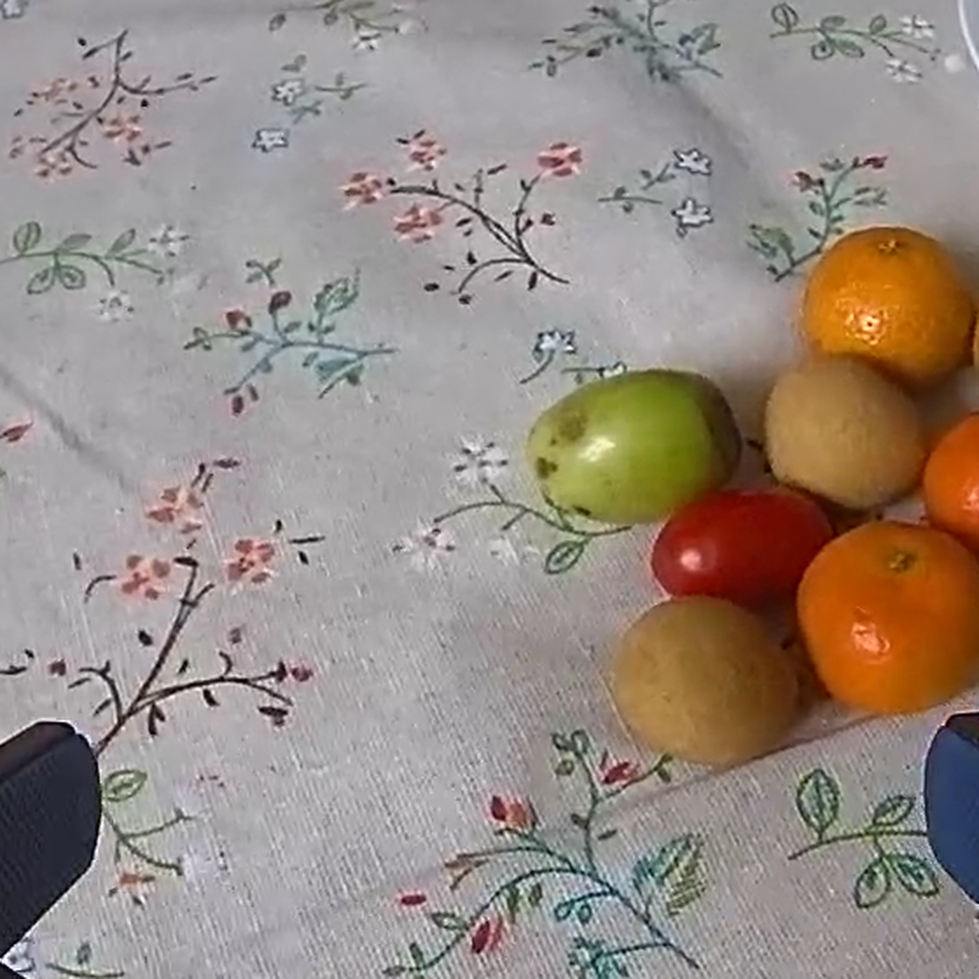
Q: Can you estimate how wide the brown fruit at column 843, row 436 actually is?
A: The brown fruit at column 843, row 436: about 30 millimetres.
